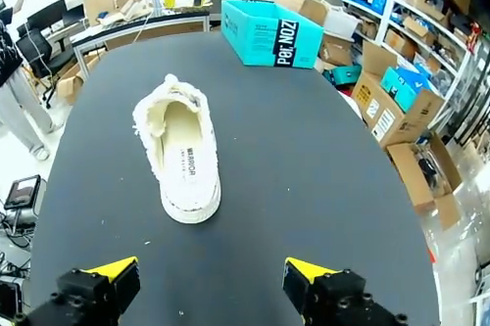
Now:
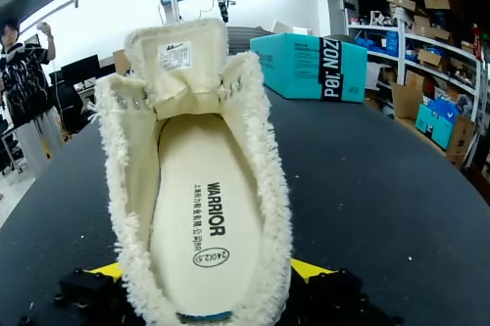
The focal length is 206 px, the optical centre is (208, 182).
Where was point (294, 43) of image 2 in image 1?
[255, 24]
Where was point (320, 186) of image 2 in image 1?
[247, 144]
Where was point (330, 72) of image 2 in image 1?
[284, 46]
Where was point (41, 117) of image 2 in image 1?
[13, 77]
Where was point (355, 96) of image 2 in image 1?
[305, 63]
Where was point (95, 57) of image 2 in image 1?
[62, 1]
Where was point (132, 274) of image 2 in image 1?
[168, 187]
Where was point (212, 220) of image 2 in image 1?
[190, 168]
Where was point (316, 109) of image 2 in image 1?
[266, 76]
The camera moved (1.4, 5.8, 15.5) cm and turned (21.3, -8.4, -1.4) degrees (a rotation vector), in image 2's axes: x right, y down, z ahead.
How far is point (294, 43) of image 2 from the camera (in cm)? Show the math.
Same point in image 1: (255, 24)
Lens distortion: too large to triangulate
Depth ≈ 31.1 cm
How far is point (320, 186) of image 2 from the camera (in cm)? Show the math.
Same point in image 1: (247, 144)
Lens distortion: too large to triangulate
Depth ≈ 15.8 cm
